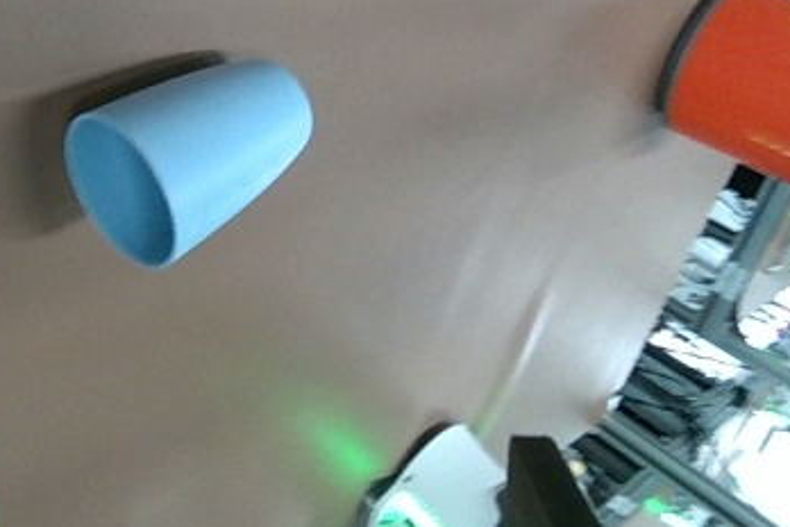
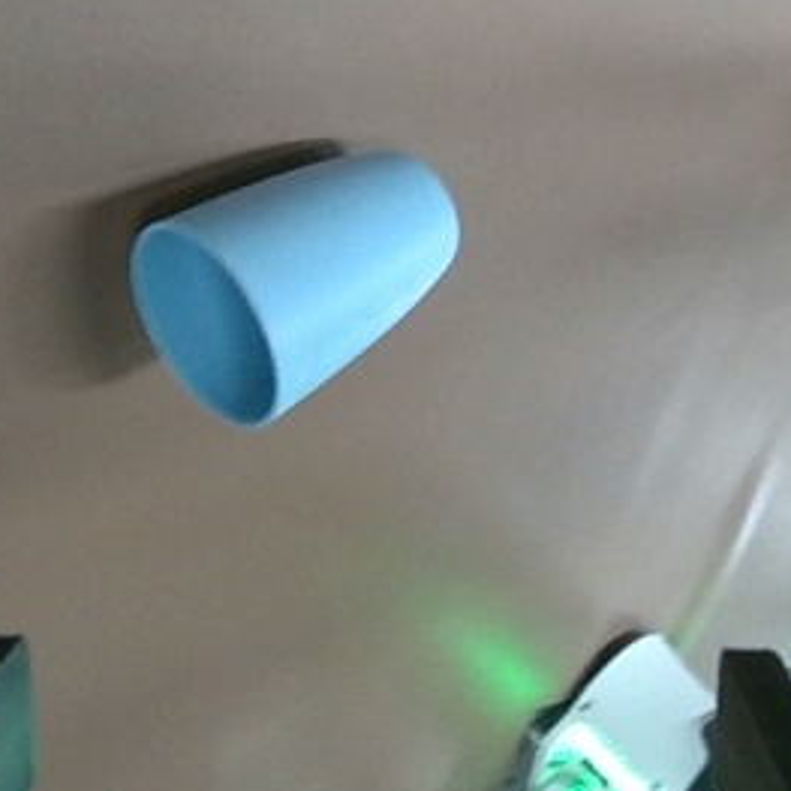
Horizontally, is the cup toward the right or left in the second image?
left

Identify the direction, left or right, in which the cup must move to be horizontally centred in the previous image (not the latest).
right

